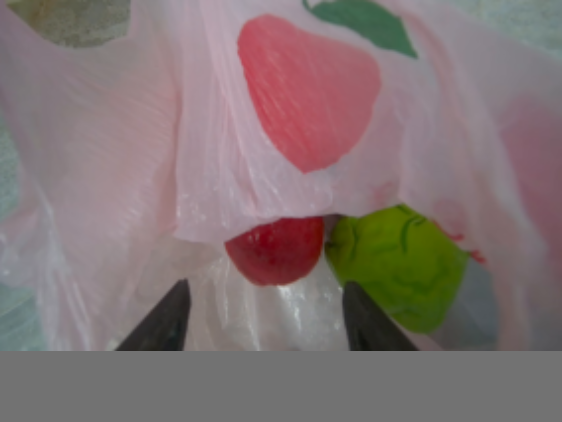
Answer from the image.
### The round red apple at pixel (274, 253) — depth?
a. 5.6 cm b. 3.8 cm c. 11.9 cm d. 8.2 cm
c. 11.9 cm

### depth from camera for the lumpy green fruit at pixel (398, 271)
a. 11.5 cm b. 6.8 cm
a. 11.5 cm

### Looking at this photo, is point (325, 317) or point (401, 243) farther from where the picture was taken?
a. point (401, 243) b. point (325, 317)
b. point (325, 317)

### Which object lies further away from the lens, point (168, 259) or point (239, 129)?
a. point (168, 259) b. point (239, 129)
a. point (168, 259)

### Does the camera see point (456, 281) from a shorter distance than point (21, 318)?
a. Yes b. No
a. Yes

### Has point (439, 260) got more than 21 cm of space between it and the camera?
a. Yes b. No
b. No

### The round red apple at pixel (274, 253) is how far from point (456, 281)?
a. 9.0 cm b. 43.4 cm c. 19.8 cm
a. 9.0 cm

